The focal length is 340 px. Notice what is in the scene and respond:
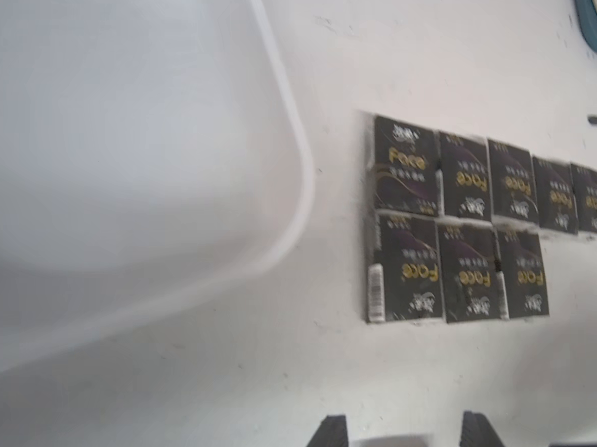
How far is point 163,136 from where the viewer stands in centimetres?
20.8

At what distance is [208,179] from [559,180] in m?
0.284

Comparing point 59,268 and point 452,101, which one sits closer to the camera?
point 59,268

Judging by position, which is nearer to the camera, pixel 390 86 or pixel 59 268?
pixel 59 268

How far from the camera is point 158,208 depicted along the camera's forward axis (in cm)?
20.0

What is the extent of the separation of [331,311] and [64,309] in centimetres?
12.8

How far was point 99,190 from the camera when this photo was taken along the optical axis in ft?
0.641

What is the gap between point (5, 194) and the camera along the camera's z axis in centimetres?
18.7

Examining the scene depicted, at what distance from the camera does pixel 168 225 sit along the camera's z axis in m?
0.199

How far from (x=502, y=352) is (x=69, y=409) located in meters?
0.261

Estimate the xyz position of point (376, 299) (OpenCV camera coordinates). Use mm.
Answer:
(49, 44, 202)

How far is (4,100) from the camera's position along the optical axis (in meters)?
0.195

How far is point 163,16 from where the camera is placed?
22.2 centimetres

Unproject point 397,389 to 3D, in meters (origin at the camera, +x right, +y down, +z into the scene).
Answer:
(0.064, 0.100, 0.210)

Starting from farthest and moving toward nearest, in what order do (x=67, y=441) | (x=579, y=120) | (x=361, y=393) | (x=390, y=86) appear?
(x=579, y=120) → (x=390, y=86) → (x=361, y=393) → (x=67, y=441)

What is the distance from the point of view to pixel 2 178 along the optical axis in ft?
0.616

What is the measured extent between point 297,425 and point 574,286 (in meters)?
0.269

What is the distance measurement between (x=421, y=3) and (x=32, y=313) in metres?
0.338

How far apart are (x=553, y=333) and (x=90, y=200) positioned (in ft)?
1.097

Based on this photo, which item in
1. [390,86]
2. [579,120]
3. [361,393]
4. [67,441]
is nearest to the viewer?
[67,441]

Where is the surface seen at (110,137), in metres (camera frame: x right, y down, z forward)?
(-0.093, -0.041, 0.202)

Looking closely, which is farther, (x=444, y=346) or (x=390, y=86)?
(x=390, y=86)

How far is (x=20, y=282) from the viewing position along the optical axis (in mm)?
181
